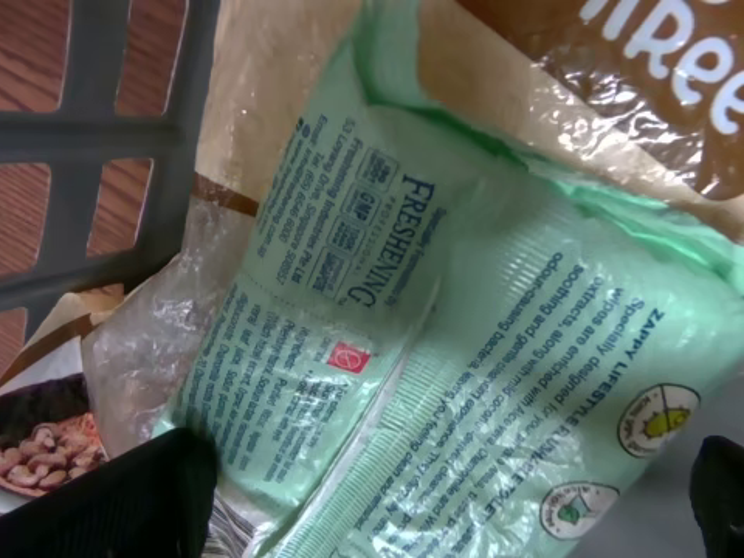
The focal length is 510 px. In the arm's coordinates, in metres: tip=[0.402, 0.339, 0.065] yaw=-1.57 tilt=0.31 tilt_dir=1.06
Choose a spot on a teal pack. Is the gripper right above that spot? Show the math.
Teal pack: at (465, 285)
Spot straight below the gripper: (443, 458)
Offset right in the image: about 0.007 m
Offset up in the image: about 0.040 m
Image right, in the arm's axes = (cos(yaw), sin(yaw)) = (cos(-1.57), sin(-1.57)) = (0.001, -1.000)
Image up, in the arm's axes = (-sin(yaw), cos(yaw)) = (1.000, 0.001)
Move = offset right * image right + offset up * image up = 0.007 * (0.001, -1.000) + 0.040 * (1.000, 0.001) = (0.040, -0.007) m
New position = tip + move = (0.402, 0.339) + (0.040, -0.007) = (0.442, 0.332) m
Distance to move = sqrt(0.040^2 + (-0.007)^2) = 0.041 m
Lined up (within 0.02 m)? 0.041 >= 0.02, so no
